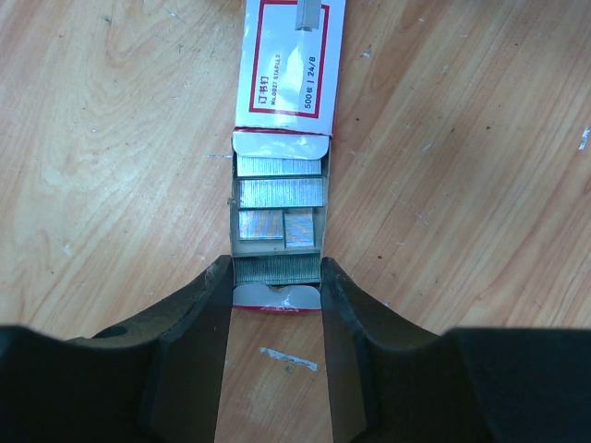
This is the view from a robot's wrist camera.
Prompt: Can you see whether point [129, 185] or point [38, 417] is farther from the camera?
Response: point [129, 185]

Prompt: Camera distance of point [71, 335] in millimetres? Roughly is fine.
Response: about 156 millimeters

Prompt: the depth at point [511, 67] in millimetres? Roughly is fine.
Response: about 149 millimeters

Prompt: How far is point [449, 354] from me, looking through this camera in millimetres? Roughly is fine.
Response: about 34 millimeters

